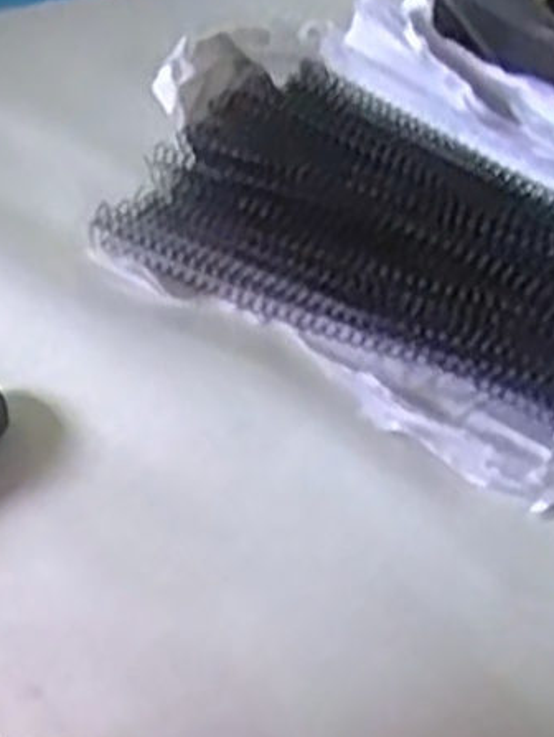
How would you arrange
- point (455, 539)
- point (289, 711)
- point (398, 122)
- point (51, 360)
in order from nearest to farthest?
point (289, 711) < point (455, 539) < point (51, 360) < point (398, 122)

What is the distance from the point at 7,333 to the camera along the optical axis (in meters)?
0.558

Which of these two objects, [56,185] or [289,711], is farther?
[56,185]

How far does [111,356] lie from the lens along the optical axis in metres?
0.546

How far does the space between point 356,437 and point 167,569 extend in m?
0.094

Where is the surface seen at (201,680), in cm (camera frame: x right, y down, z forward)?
(-2.6, 10.8, 44.2)

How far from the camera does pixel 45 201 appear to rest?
622 mm

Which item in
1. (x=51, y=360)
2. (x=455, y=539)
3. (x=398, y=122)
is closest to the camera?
(x=455, y=539)

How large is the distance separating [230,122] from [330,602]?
266 millimetres

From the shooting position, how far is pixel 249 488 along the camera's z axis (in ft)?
1.630

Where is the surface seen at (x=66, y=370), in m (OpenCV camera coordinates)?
(-0.086, 0.001, 0.541)

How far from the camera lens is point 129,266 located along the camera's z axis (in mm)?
582

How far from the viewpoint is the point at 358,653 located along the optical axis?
44.8cm

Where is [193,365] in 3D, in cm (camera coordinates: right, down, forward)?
(-3.4, -0.1, 54.3)

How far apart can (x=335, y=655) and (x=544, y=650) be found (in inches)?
2.93

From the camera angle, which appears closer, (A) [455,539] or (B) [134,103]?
(A) [455,539]

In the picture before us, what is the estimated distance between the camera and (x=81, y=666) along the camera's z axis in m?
0.445

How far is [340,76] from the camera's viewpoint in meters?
0.644

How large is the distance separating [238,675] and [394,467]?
108mm

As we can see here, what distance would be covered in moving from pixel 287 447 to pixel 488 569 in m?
0.093

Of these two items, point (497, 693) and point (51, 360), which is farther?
point (51, 360)

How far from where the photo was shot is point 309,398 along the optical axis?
0.527m

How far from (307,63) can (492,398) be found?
0.208 metres
